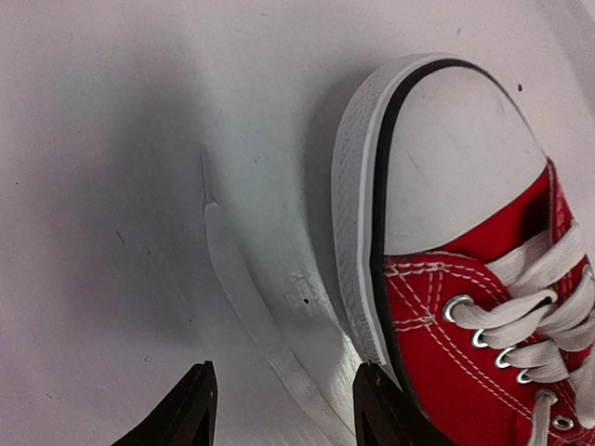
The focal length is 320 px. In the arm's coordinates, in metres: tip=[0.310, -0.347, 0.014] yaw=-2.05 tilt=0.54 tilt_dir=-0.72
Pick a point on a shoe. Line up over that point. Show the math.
Shoe: at (466, 276)
Going straight down, the gripper lands at: (285, 361)
Gap right in the image ≈ 0.041 m
Gap up in the image ≈ 0.035 m
Image right, in the arm's axes = (cos(yaw), sin(yaw)) = (cos(-2.05), sin(-2.05)) = (-0.461, -0.887)
Image up, in the arm's axes = (-sin(yaw), cos(yaw)) = (0.887, -0.461)
Move = gap right × image right + gap up × image up = 0.041 × (-0.461, -0.887) + 0.035 × (0.887, -0.461) = (0.012, -0.053) m
Target = tip + move = (0.310, -0.347) + (0.012, -0.053) = (0.322, -0.400) m
Distance to move = √(0.012² + (-0.053)²) = 0.054 m
Lined up before the move (within 0.02 m)? 0.054 ≥ 0.02, so no
